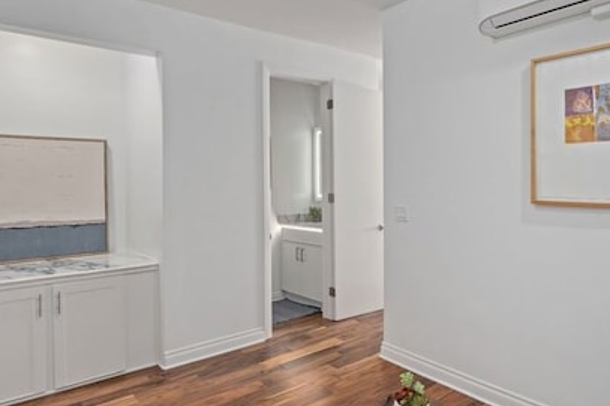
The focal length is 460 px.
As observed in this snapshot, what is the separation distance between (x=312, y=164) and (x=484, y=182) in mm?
2940

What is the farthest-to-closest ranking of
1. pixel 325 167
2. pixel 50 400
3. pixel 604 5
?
pixel 325 167 → pixel 50 400 → pixel 604 5

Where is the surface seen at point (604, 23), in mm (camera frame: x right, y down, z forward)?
(1427, -856, 2124)

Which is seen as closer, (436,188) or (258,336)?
(436,188)

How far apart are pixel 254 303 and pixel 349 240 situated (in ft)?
3.61

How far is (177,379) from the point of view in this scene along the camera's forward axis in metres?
3.17

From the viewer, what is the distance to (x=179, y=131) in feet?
11.0

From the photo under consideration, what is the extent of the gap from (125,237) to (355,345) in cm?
207

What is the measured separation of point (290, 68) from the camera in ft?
12.8

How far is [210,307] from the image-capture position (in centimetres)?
356

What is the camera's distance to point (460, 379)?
9.44 ft

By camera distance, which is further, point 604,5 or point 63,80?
point 63,80

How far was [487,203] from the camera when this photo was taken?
269 cm

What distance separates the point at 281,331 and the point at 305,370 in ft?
2.73

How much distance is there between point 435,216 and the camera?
9.80ft

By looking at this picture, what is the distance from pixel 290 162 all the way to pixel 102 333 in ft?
9.16

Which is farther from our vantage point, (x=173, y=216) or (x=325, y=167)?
(x=325, y=167)

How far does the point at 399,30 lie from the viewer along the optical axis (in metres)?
3.16

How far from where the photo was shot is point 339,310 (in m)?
4.33

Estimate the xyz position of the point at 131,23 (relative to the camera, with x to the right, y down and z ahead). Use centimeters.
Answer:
(-118, -122, 310)

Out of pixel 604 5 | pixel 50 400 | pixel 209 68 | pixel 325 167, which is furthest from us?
pixel 325 167

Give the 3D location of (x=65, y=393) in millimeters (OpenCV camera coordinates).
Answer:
(-1504, 1190, 3012)

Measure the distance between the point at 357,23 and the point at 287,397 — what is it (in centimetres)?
272
